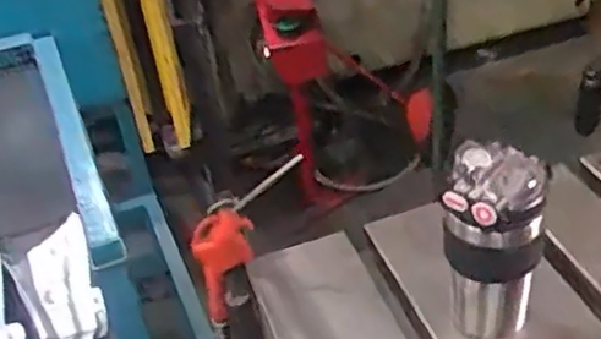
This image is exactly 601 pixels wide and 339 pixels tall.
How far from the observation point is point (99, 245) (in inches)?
33.26

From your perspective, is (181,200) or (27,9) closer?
(27,9)

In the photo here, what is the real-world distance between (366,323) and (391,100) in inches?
60.22

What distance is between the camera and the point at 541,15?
267.2 cm

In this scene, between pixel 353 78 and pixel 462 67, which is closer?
pixel 353 78

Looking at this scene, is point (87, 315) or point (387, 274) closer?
point (387, 274)

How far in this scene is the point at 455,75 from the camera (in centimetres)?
250.2

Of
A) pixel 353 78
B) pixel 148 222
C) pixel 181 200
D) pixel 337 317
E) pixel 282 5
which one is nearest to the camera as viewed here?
pixel 337 317

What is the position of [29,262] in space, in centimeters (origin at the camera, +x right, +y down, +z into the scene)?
(-41.7, 14.4, 119.2)

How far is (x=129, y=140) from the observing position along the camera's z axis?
2181 millimetres

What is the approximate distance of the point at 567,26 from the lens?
2.349 m

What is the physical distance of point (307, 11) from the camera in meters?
1.614

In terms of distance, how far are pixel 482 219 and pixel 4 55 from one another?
2.744 ft

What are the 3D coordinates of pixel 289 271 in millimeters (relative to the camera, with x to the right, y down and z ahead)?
(-11, 103, 785)

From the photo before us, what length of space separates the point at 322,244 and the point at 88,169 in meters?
0.318

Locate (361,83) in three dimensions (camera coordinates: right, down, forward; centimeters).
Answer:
(17.0, -23.8, 215.6)

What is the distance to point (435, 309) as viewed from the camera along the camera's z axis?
73.7cm

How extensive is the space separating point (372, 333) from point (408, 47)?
6.366 feet

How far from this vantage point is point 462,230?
64.8cm

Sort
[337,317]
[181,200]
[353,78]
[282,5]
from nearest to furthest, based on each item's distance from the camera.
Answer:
[337,317]
[282,5]
[353,78]
[181,200]

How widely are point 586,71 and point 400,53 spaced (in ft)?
1.979

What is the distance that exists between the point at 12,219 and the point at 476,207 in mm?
962

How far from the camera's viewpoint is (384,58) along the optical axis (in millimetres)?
2621
